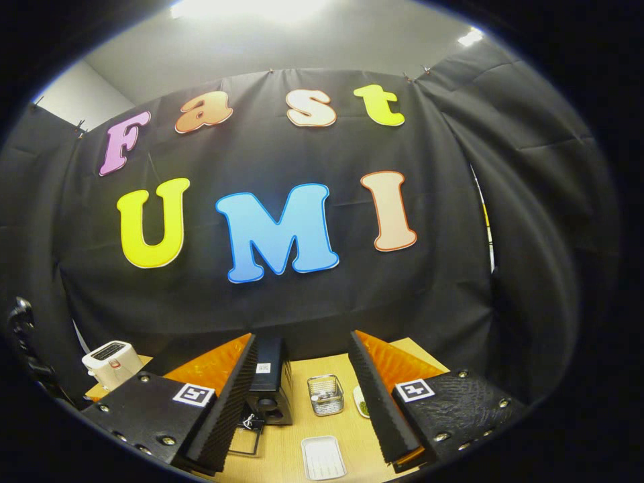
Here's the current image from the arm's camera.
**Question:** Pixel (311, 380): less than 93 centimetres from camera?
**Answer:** Yes

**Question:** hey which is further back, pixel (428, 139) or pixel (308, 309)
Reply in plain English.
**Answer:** My answer is pixel (428, 139).

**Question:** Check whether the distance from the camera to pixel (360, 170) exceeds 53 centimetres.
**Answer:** Yes

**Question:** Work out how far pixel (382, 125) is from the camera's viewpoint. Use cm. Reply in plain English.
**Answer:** Estimated at 74.0 centimetres.

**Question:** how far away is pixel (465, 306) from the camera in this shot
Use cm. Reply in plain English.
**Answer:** I'd say 68.4 centimetres.

